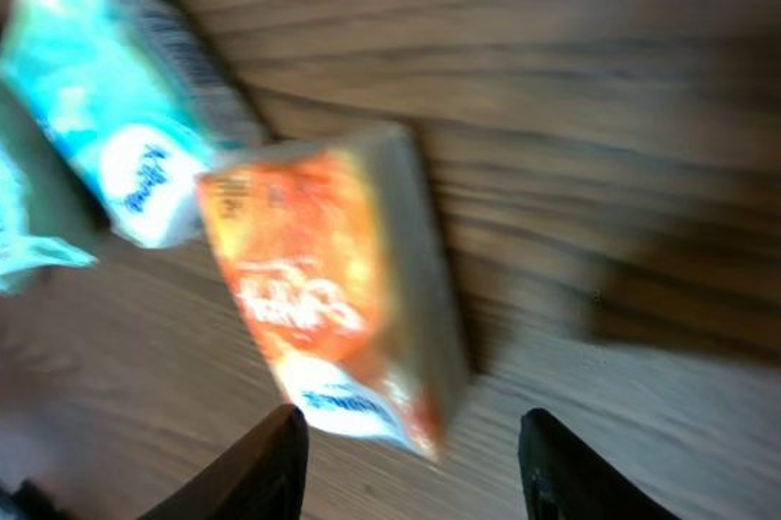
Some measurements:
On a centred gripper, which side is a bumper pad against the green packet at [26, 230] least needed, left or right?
Right

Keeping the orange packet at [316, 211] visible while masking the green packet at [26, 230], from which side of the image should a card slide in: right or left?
Left

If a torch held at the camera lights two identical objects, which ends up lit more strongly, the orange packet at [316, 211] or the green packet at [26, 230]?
The orange packet

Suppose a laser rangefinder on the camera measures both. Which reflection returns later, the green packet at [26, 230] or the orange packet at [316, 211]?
The green packet

